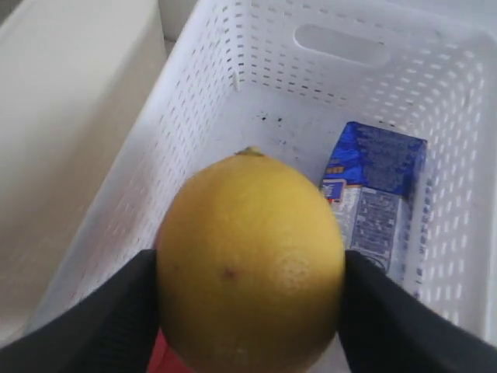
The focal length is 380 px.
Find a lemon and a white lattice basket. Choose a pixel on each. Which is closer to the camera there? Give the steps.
Lemon: pixel (251, 266), depth ≈ 9.2 cm
White lattice basket: pixel (269, 74), depth ≈ 25.0 cm
Depths: 9.2 < 25.0
Answer: lemon
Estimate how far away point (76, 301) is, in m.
0.139
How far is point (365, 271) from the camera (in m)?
0.100
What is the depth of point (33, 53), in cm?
12.8
